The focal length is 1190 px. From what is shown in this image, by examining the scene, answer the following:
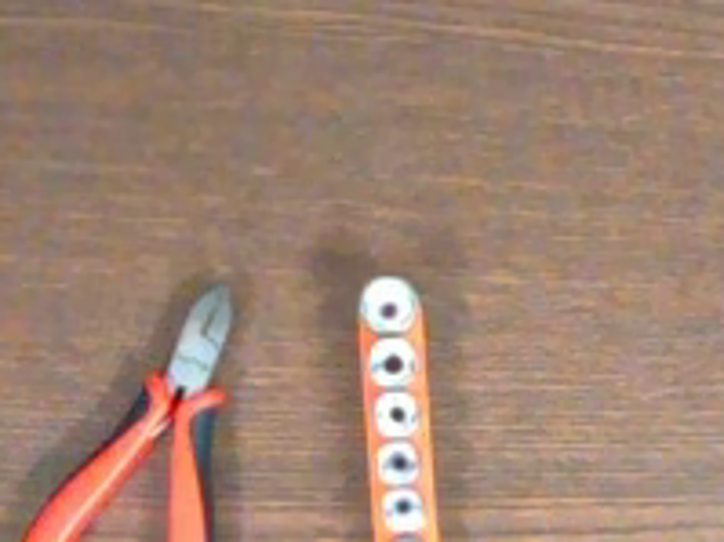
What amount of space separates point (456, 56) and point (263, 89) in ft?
0.196

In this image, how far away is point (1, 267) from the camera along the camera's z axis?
36.4cm

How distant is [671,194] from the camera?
13.90 inches

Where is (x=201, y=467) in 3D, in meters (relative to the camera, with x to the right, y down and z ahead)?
(-0.043, 0.055, 0.341)

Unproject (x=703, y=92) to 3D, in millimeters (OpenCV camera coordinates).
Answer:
(107, -56, 359)

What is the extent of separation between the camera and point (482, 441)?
0.343 meters

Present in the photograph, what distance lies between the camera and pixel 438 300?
35.2 centimetres

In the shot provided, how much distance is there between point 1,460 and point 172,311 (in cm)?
6.2

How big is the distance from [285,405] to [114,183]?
0.084m

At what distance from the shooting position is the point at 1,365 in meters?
0.358

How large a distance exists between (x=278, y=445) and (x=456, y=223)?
0.083 metres

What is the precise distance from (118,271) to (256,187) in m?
0.047

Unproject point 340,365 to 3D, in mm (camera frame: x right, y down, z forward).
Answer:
(-5, 27, 350)

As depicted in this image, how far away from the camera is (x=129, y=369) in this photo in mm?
355

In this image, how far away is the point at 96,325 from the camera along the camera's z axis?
14.11 inches

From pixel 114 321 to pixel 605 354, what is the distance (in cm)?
14.3

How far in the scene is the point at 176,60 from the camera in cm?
37.3

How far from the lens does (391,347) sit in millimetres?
330
